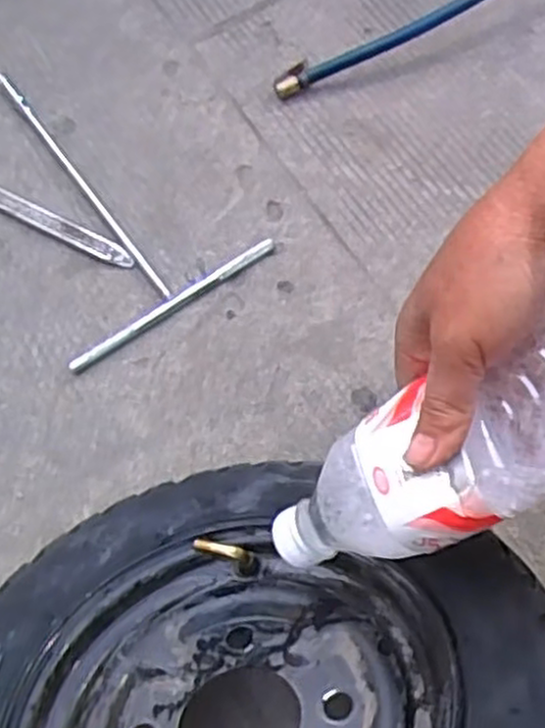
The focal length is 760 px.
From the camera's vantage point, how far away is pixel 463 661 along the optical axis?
33.5 cm

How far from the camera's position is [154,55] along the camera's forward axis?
27.74 inches

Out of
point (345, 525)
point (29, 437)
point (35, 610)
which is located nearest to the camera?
point (345, 525)

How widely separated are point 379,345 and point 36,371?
0.843 ft

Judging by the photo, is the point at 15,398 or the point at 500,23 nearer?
the point at 15,398

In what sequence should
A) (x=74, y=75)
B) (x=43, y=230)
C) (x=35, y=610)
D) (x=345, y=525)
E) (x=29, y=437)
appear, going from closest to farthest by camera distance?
(x=345, y=525)
(x=35, y=610)
(x=29, y=437)
(x=43, y=230)
(x=74, y=75)

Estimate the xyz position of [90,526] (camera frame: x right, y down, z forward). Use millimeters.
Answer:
(-106, 96, 452)

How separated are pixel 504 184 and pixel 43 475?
1.277 feet

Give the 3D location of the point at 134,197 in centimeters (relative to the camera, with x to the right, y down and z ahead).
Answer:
(-11.0, -13.3, 64.5)

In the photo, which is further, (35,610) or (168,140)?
(168,140)

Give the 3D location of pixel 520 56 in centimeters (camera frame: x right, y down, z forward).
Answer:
(21.4, -26.2, 66.7)

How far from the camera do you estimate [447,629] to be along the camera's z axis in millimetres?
351

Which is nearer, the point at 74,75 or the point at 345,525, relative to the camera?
the point at 345,525

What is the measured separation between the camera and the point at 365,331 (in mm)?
570

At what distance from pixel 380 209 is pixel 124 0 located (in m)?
0.322

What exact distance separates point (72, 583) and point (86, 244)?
0.297 metres

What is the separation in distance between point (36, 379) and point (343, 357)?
229 mm

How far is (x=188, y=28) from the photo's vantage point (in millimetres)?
714

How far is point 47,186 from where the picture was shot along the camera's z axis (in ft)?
2.159

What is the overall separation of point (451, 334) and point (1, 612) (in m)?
0.283

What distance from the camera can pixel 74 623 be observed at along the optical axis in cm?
40.7

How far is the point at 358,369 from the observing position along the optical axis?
1.832 feet

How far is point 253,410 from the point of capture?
0.554 metres
